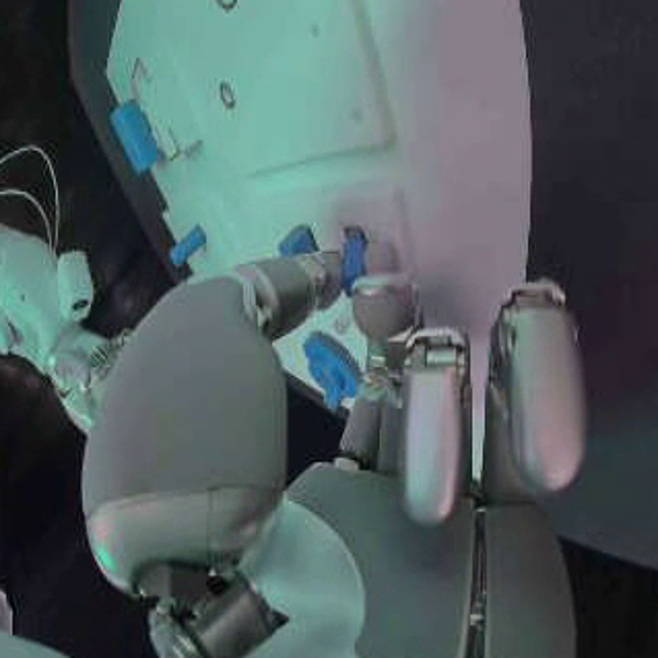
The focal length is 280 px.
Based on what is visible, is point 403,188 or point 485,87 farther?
point 403,188

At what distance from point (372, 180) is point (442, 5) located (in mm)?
64

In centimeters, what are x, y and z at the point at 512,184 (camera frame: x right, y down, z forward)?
(6.6, -4.0, 8.2)

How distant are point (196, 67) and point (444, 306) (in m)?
0.179

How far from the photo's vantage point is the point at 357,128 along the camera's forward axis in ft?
0.315

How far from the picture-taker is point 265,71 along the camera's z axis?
4.05 inches

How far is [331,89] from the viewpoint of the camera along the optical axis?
0.093m

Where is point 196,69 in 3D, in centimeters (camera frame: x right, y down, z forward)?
(-8.0, -12.4, 12.7)

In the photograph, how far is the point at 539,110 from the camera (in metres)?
0.063

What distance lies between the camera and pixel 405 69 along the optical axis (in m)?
0.080

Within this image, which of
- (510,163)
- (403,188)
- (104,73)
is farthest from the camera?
(104,73)

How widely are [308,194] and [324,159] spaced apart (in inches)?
0.87

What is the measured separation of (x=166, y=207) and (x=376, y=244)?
30.1cm

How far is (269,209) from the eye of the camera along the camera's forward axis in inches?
6.61

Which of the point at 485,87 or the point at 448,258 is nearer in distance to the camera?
the point at 485,87

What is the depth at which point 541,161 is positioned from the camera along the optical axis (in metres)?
0.072

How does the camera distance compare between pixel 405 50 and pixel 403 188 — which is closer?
pixel 405 50

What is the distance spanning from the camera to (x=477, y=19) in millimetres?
57

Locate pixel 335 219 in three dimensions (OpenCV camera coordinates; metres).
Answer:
(0.003, -0.045, 0.138)

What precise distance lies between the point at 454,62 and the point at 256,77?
88mm

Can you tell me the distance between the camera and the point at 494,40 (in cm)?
5.8

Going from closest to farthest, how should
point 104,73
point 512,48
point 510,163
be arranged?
point 512,48
point 510,163
point 104,73

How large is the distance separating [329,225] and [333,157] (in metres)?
0.032
